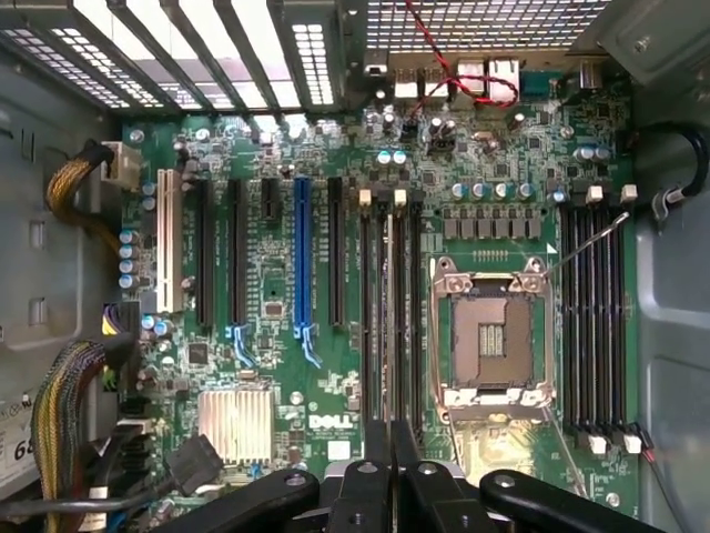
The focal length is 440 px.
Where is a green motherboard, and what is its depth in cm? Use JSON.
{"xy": [312, 315], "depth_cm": 27.4}
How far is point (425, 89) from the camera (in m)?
0.264
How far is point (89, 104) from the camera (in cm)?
25.5
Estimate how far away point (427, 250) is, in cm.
27.6
